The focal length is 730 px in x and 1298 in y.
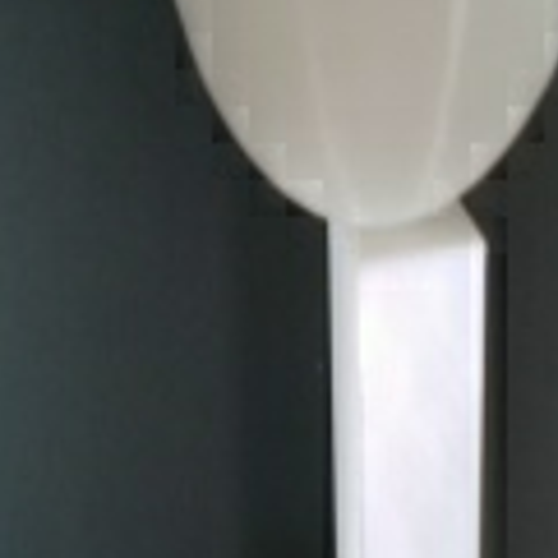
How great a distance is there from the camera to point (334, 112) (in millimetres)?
93

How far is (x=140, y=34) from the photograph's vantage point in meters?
0.13

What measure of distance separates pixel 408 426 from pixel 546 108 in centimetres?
5.3

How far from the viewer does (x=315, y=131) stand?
9.4 centimetres

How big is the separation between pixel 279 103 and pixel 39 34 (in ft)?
0.19

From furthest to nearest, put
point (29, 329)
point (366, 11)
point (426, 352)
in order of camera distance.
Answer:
1. point (29, 329)
2. point (426, 352)
3. point (366, 11)

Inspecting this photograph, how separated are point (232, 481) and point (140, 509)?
0.02 meters

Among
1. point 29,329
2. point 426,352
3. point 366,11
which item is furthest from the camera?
point 29,329

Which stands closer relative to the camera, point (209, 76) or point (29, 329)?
point (209, 76)

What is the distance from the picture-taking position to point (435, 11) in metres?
0.09

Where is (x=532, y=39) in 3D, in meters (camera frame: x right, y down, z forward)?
(0.031, -0.017, 0.090)

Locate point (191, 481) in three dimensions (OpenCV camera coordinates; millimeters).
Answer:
(-18, 24, 152)

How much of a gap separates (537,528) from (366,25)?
0.10 meters

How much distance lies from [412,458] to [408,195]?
0.03 metres

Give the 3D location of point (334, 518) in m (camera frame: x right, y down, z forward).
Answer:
(0.012, 0.029, 0.156)

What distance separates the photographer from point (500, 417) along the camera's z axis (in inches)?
6.18

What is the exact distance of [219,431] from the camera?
0.15m

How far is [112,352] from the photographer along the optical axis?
14.5 cm

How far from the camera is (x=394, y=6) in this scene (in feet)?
0.29

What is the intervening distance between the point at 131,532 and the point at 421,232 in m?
0.07

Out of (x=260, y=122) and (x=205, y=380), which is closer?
(x=260, y=122)

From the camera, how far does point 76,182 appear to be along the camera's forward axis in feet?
0.45
